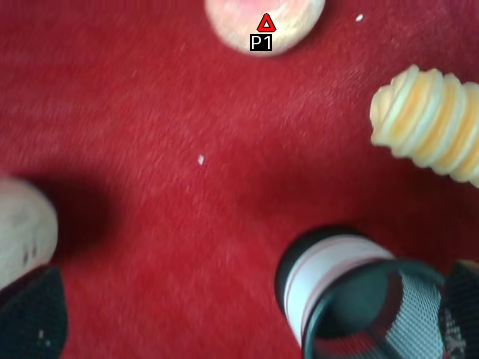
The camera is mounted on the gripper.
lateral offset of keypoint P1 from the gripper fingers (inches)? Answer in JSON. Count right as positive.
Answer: {"right_in": 0.4}
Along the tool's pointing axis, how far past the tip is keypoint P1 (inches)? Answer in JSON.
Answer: {"answer_in": 6.3}
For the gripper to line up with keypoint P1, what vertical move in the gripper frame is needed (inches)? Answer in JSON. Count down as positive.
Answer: {"down_in": -2.3}
